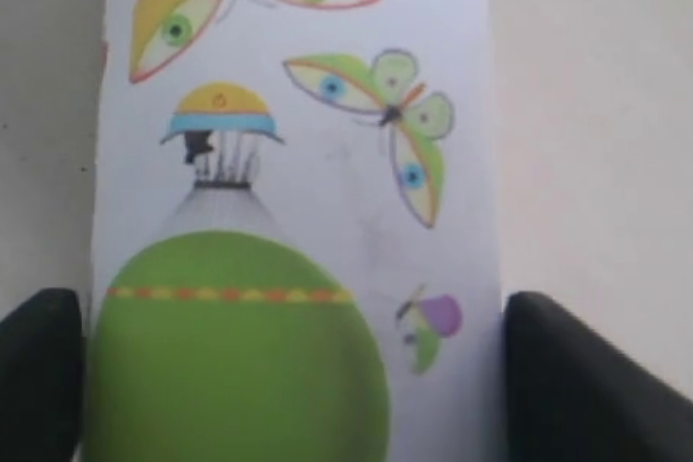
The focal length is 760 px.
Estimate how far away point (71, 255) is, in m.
0.162
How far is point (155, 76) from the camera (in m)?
0.111
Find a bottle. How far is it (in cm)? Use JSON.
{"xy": [292, 102], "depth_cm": 10.7}
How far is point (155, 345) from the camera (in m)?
0.097
